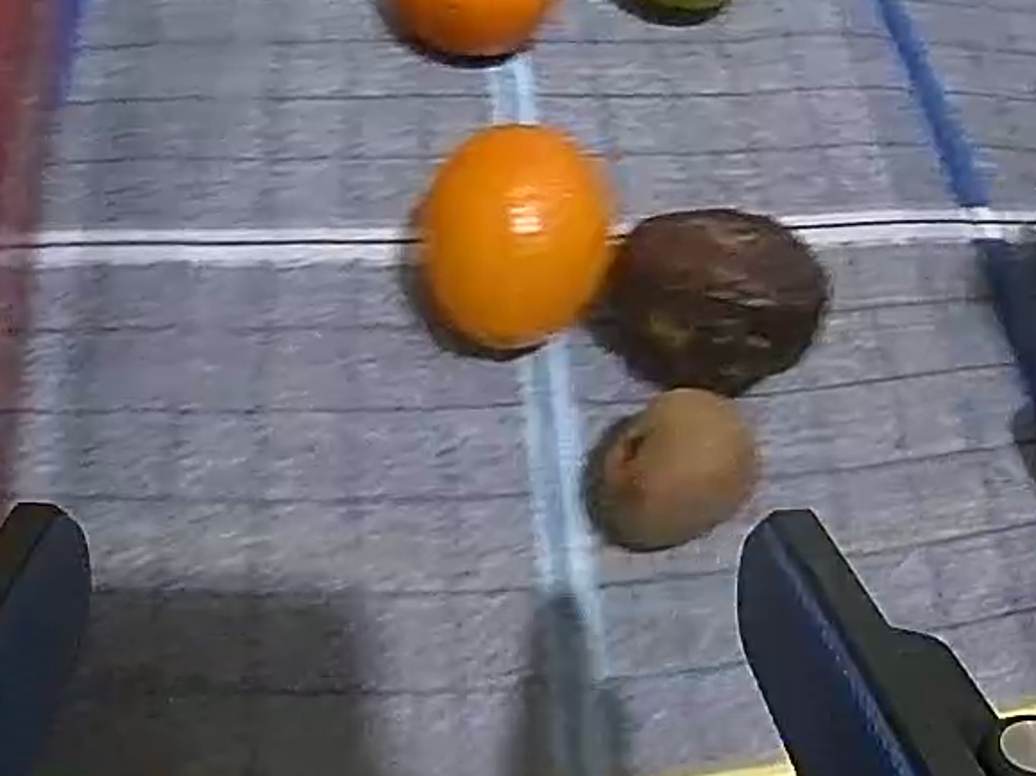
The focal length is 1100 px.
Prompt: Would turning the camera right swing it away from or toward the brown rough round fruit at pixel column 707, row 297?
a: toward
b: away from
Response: a: toward

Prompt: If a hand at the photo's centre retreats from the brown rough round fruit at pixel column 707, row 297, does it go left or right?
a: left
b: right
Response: a: left

